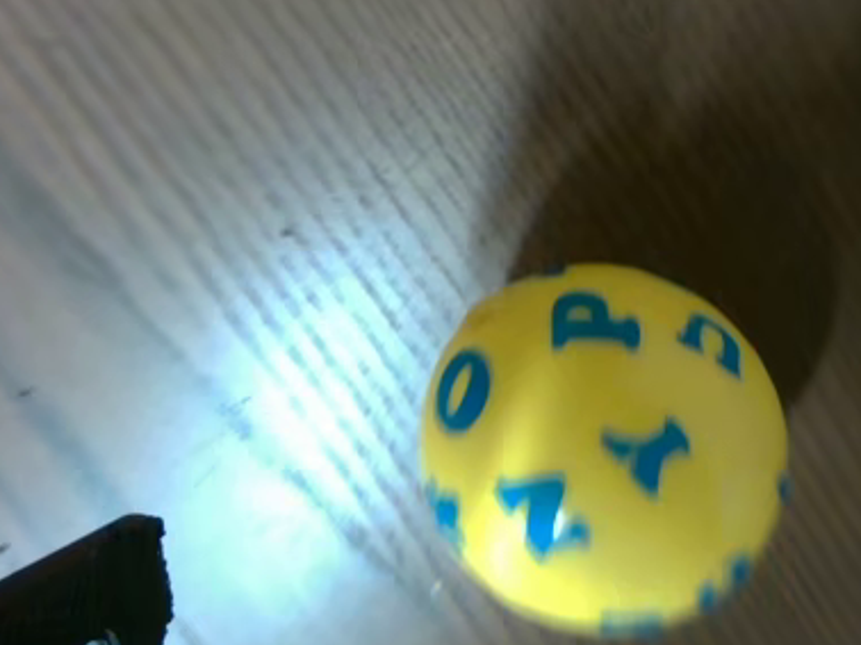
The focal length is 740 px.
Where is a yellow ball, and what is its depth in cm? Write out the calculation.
Location: (607, 425)
Endpoints: (604, 265), (604, 634)
Size in pixels = 634 - 265 = 369 px
Actual size ≈ 6.0 cm
Distance = focal length × actual size / size in pixels = 740 × 6.0 / 369 = 12.0 cm
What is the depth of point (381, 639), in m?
0.194
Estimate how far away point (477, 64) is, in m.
0.155
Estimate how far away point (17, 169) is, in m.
0.170
